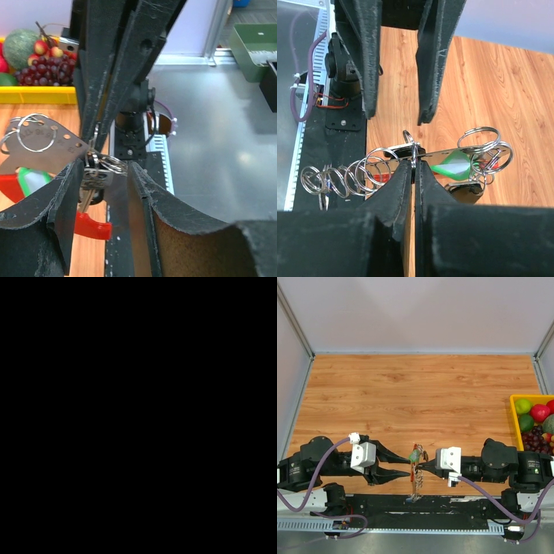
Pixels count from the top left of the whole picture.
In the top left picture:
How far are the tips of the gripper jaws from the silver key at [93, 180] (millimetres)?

I'd put it at 26mm.

